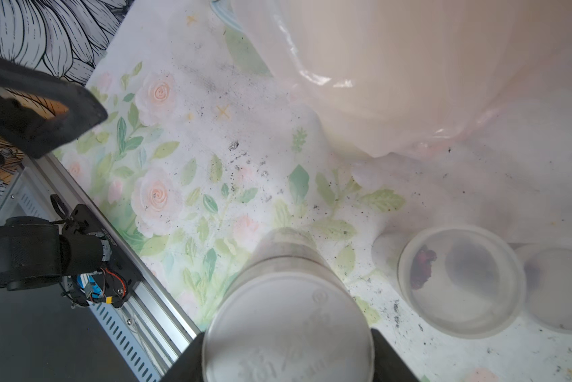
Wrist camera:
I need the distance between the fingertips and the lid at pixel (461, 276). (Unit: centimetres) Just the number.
9.6

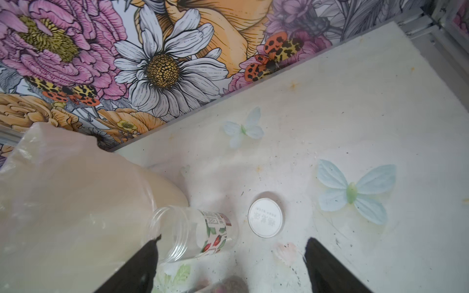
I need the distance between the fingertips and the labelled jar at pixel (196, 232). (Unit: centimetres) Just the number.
14.4

